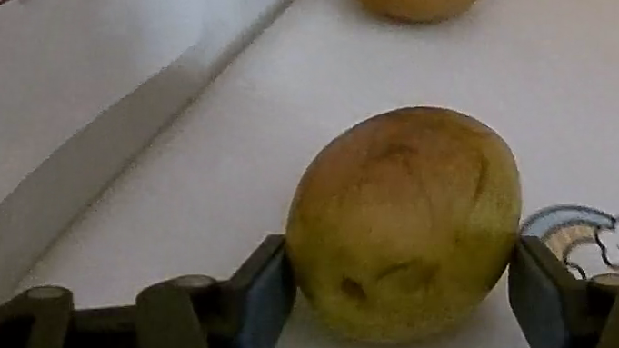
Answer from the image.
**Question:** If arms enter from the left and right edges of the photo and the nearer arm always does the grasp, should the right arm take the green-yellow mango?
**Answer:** yes

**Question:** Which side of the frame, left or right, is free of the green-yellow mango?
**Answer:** left

